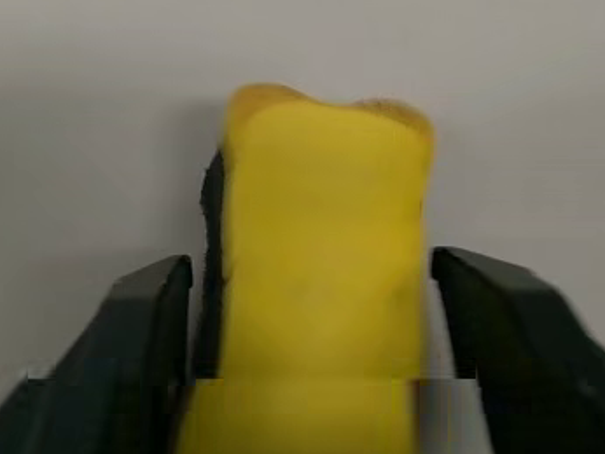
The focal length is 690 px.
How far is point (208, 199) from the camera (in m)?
0.122
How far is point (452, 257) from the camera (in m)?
0.106
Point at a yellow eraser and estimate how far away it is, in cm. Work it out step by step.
Location: (312, 358)
Opposite edges: (220, 316), (422, 344)
Size in pixels = √((422 − 220)² + (344 − 316)²) = 204 px
Physical size ≈ 3.0 cm
Distance from the camera = focal length × physical size / size in pixels = 690 × 3.0 / 204 = 10.1 cm
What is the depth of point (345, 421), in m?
0.090
